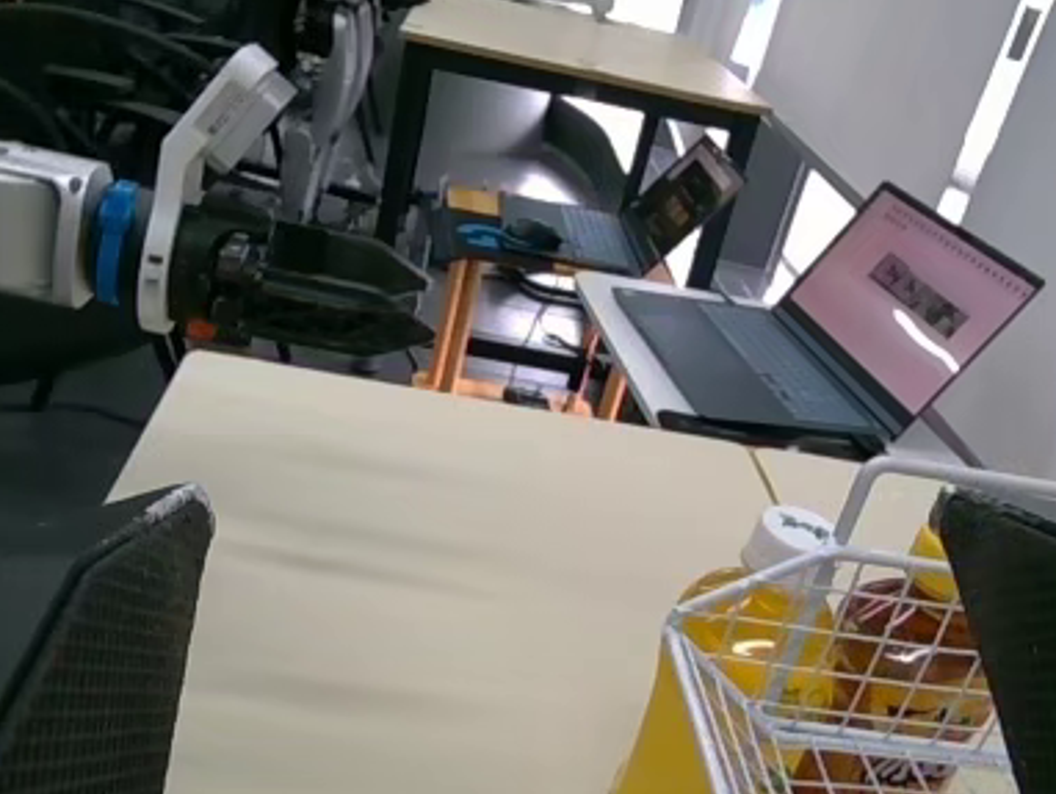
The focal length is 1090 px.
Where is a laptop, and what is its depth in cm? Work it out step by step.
Location: (910, 294)
Edges: (683, 395), (1015, 265)
Apparent size = sqrt((1015 - 683)**2 + (395 - 265)**2) = 357 px
Actual size ~ 38.2 cm
Distance from the camera = focal length * actual size / apparent size = 1090 * 38.2 / 357 = 116.6 cm
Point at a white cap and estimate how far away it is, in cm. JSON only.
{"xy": [786, 529], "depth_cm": 36.0}
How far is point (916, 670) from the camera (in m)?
0.377
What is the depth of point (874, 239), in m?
1.299
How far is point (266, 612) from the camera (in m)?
0.496
